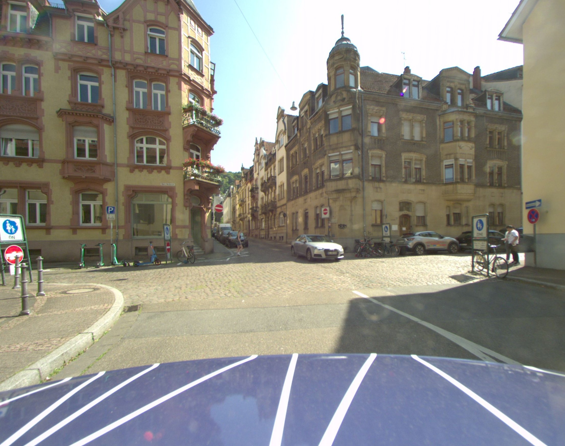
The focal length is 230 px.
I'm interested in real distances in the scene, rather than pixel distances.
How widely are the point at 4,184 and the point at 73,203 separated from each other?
3.18 meters

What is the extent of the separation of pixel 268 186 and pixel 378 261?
23.4 m

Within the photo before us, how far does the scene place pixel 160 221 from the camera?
20.5 meters

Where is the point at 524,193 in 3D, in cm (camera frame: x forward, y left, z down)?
(878, -971, -117)

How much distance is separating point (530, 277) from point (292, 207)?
67.9 feet

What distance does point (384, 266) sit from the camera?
34.9 ft

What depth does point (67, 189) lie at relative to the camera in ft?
46.1

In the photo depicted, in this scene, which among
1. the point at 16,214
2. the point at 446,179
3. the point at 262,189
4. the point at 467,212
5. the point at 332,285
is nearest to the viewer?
the point at 332,285

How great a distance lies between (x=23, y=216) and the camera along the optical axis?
13.7 m

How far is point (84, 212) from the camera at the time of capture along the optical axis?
16.9m

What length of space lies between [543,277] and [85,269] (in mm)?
19221

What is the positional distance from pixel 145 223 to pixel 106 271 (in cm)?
827

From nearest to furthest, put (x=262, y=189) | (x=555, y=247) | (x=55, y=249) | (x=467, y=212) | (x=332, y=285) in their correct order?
(x=332, y=285), (x=555, y=247), (x=55, y=249), (x=467, y=212), (x=262, y=189)

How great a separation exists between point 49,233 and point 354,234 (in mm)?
18632

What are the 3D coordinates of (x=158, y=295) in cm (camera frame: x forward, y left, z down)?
(645, 338, 202)

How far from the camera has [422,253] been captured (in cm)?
1387

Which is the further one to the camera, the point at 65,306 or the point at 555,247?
the point at 555,247

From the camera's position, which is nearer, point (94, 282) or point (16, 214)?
point (94, 282)

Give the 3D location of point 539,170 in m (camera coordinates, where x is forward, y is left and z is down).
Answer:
(8.39, -9.81, -2.01)

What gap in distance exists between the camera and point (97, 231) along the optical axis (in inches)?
556

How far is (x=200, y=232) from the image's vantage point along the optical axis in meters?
16.5

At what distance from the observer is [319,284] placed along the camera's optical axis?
7.22 meters

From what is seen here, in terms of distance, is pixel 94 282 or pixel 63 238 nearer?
pixel 94 282
